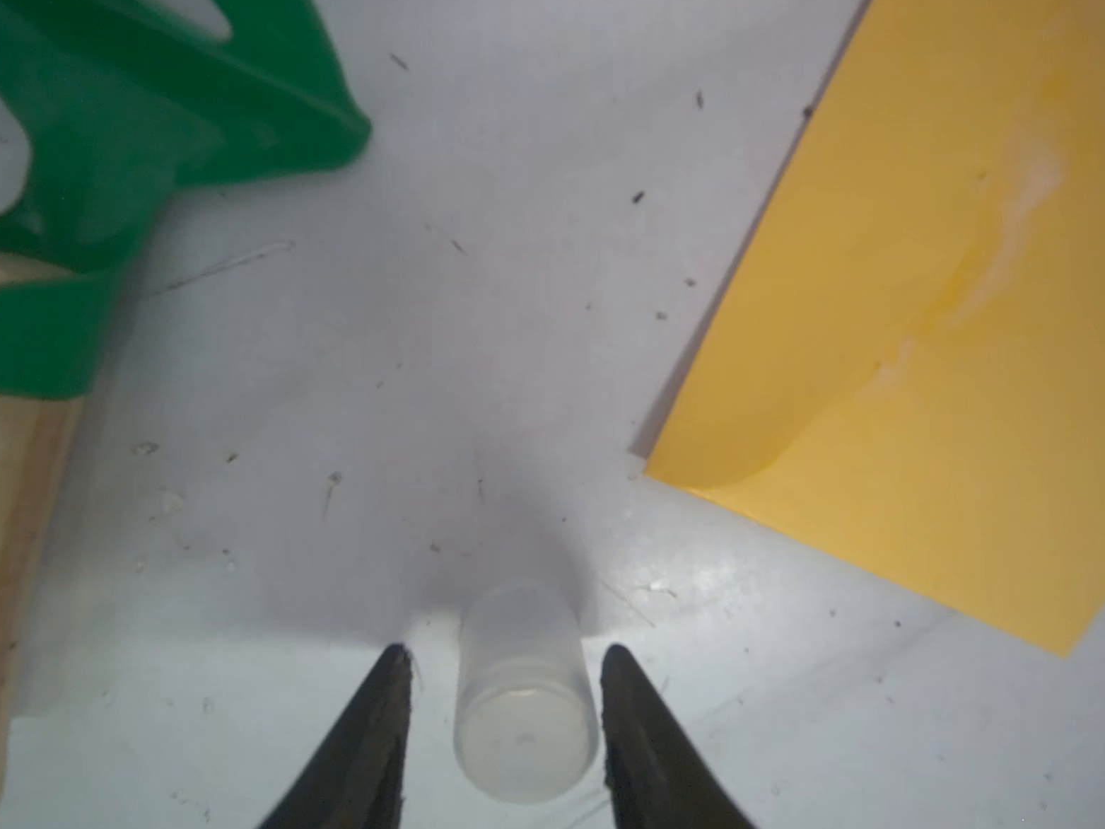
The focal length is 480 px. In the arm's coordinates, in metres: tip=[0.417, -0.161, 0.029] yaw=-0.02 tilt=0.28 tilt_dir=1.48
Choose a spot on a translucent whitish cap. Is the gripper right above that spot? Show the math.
Translucent whitish cap: pixel (524, 707)
Spot straight below the gripper: (511, 671)
Gap right in the picture ~ 0.002 m
Gap up in the picture ~ 0.005 m (measured in the arm's xy plane; from this camera angle, the point appears below the landing spot)
Picture right, in the arm's axes = (cos(yaw), sin(yaw)) = (cos(-0.02), sin(-0.02)) = (1.000, -0.020)
Picture up, in the arm's axes = (-sin(yaw), cos(yaw)) = (0.020, 1.000)
Move = gap right * picture right + gap up * picture up = 0.002 * (1.000, -0.020) + 0.005 * (0.020, 1.000) = (0.002, 0.005) m
New position = tip + move = (0.417, -0.161) + (0.002, 0.005) = (0.419, -0.156) m
Distance to move = sqrt(0.002**2 + 0.005**2) = 0.005 m
Lined up (within 0.02 m)? 0.005 < 0.02, so yes
